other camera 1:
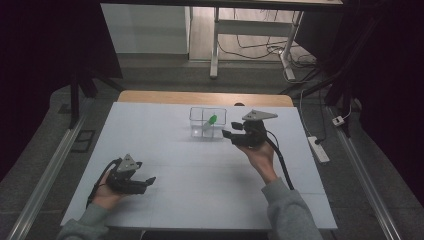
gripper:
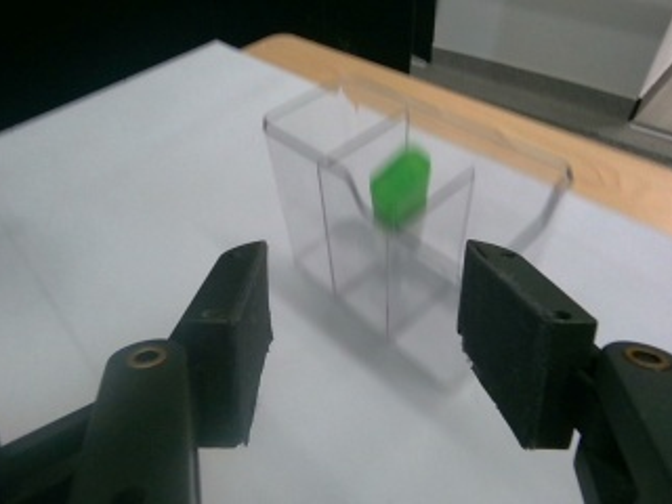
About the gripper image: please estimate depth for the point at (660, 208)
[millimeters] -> 323 mm
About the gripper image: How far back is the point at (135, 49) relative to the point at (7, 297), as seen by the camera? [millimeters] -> 625 mm
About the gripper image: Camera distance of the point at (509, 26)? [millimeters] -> 1522 mm
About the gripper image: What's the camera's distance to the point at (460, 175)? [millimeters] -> 213 mm
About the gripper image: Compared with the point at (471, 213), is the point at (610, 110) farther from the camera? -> yes
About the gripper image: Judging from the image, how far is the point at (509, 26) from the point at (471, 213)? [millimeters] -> 1569 mm
